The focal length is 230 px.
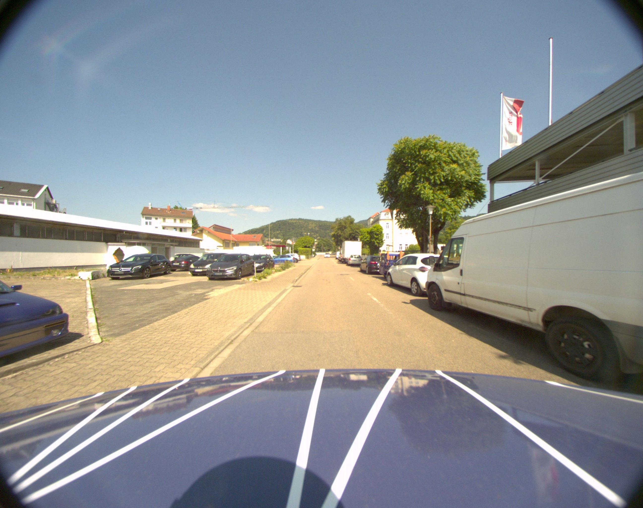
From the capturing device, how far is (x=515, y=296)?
353 centimetres

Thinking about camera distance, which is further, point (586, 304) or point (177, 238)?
point (177, 238)

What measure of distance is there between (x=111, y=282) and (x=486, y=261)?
17.4m

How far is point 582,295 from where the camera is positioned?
2.65 m

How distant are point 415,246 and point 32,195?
100175 millimetres

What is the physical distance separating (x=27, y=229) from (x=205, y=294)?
580 inches

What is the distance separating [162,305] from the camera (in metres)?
7.06

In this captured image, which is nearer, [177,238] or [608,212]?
[608,212]

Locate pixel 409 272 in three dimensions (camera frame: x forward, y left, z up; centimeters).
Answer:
(864, -330, -63)

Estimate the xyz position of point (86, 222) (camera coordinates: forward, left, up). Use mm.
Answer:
(18595, 19493, 2785)

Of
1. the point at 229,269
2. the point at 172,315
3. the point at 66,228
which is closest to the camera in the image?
the point at 172,315

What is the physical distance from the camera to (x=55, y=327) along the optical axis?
3.45 m

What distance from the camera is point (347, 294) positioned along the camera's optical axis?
9.26m

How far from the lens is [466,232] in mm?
4926

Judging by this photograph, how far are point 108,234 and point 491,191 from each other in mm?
32000

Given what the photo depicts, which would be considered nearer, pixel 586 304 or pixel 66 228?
pixel 586 304

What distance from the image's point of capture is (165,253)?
888 inches

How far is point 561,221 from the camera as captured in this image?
9.79 ft

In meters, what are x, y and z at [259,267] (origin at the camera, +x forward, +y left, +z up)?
(17.89, 5.01, -0.83)

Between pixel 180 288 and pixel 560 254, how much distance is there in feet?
41.3

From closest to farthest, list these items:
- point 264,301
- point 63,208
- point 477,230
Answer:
point 477,230
point 264,301
point 63,208

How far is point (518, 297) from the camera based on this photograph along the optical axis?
11.3ft

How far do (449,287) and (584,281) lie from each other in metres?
2.65
